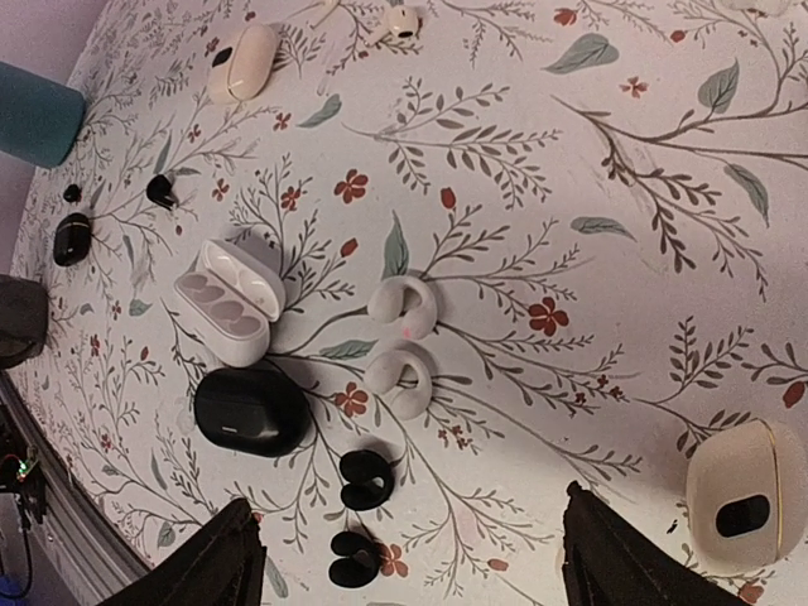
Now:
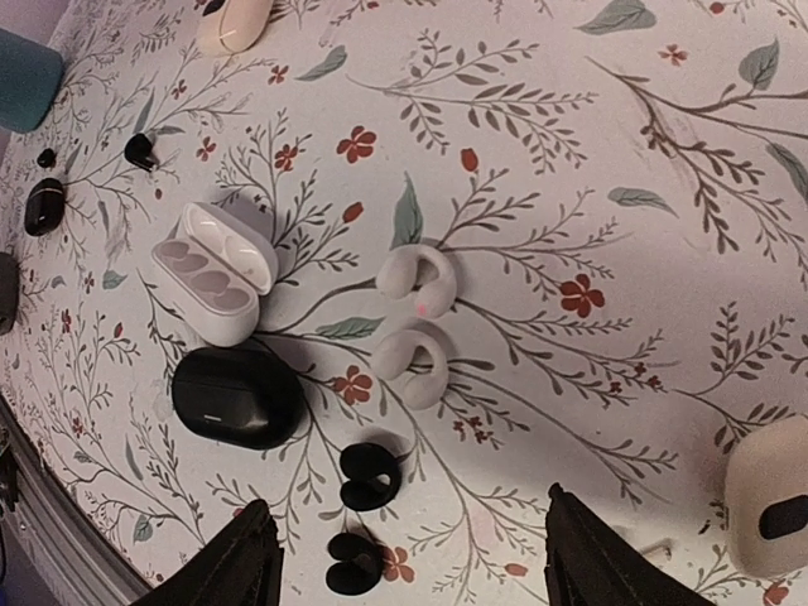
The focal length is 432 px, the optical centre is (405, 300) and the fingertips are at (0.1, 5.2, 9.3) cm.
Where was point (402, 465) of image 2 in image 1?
[394, 469]
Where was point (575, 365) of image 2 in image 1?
[543, 378]
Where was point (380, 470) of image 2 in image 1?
[375, 473]
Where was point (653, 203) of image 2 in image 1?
[613, 230]
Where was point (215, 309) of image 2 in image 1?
[231, 335]
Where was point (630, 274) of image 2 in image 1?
[592, 295]
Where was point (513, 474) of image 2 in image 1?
[491, 476]
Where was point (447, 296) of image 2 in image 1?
[429, 319]
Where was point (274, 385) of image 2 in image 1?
[283, 400]
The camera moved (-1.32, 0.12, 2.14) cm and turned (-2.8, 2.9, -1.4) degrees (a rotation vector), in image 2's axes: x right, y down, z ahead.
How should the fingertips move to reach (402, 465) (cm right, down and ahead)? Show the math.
In image 1: (394, 469)
Lens distortion: small
Without the rotation = (394, 469) rotated by (2.8, -2.9, 1.4) degrees = (369, 445)
Shift in x = 369 - 402 = -33 px
Pixels from centre = 369 - 405 = -36 px
Depth = (focal length * move right - pixels from centre * move ahead) / shift = (432 * (-1.32) - (-36) * 2.14) / (-33) = (-570.24 - (-77.04)) / (-33) = -493.2 / (-33) = 14.9 cm
Right of the camera ~ -0.1 cm
Down from the camera ~ 6.0 cm
Offset = (right, down, depth) - fingertips = (-0.1, 6.0, 14.9) - (0.1, 5.2, 9.3) = (-0.2, 0.8, 5.6) cm
Between the fingers? no
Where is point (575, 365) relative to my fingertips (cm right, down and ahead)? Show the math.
In image 1: (543, 378)
Lens distortion: small
Without the rotation = (543, 378) rotated by (2.8, -2.9, 1.4) degrees = (517, 358)
Shift in x = 517 - 575 = -58 px
Pixels from centre = 517 - 405 = 112 px
Depth = (focal length * move right - pixels from centre * move ahead) / shift = (432 * (-1.32) - 112 * 2.14) / (-58) = (-570.24 - 239.68) / (-58) = -809.92 / (-58) = 14.0 cm
Right of the camera ~ 5.8 cm
Down from the camera ~ 2.3 cm
Offset = (right, down, depth) - fingertips = (5.8, 2.3, 14.0) - (0.1, 5.2, 9.3) = (5.7, -2.9, 4.7) cm
Between the fingers? no
